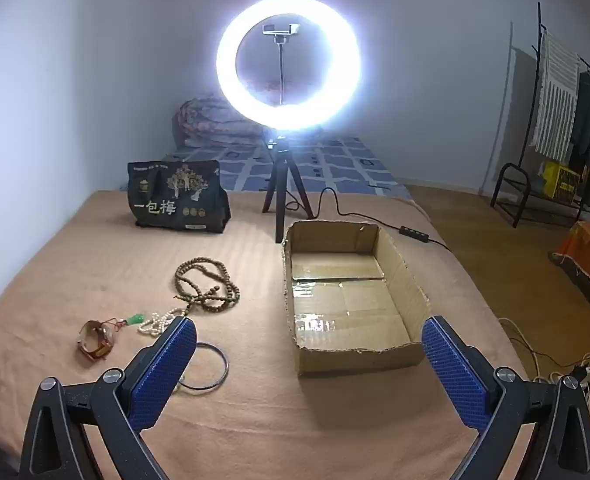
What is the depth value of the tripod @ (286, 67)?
0.414 m
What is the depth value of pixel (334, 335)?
0.332 m
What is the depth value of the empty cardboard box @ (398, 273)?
0.388 m
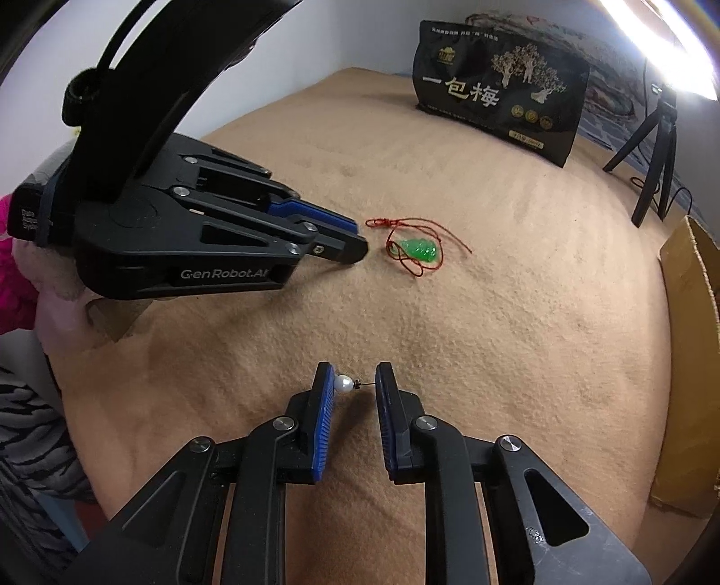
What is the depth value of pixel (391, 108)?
0.333 m
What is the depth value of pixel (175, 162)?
0.095 m
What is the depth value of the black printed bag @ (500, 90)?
0.235 m
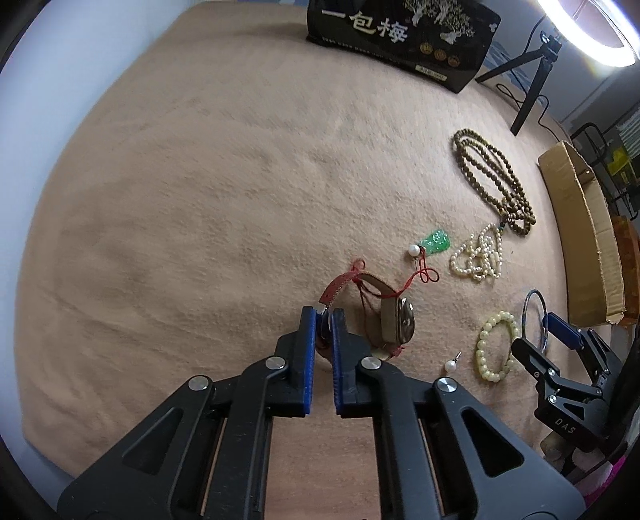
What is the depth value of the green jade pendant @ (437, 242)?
0.174 m
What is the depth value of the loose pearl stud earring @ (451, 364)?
0.146 m
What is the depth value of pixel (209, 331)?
0.136 m
